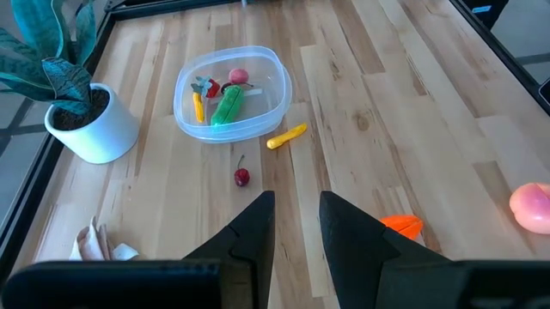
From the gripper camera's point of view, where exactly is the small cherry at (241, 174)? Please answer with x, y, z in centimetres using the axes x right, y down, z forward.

(-4.6, 2.3, 36.7)

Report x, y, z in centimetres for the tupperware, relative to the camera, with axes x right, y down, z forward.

(-1.4, -9.9, 46.1)

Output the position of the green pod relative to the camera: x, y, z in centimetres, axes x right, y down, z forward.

(-7.5, -7.6, 42.5)

